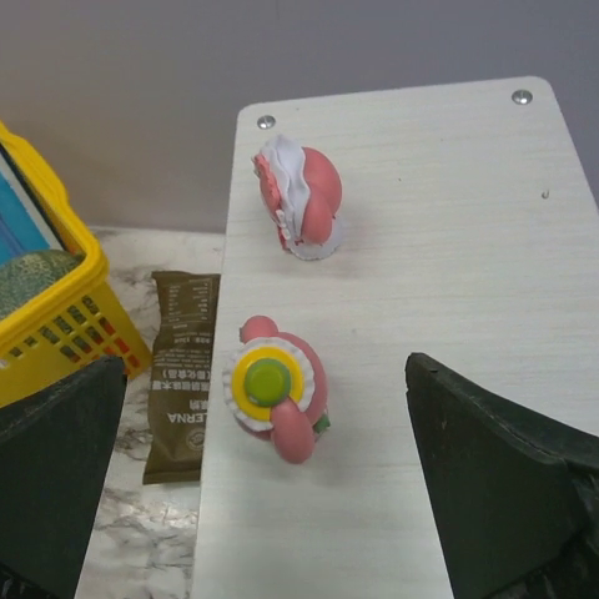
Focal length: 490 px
### Say the depth of the pink plastic toy at (275, 379).
A) 0.037 m B) 0.103 m C) 0.062 m D) 0.171 m
D

### Estimate the left/right move needed to align the gripper with the pink plastic toy at (275, 379).
Right by 0.003 m

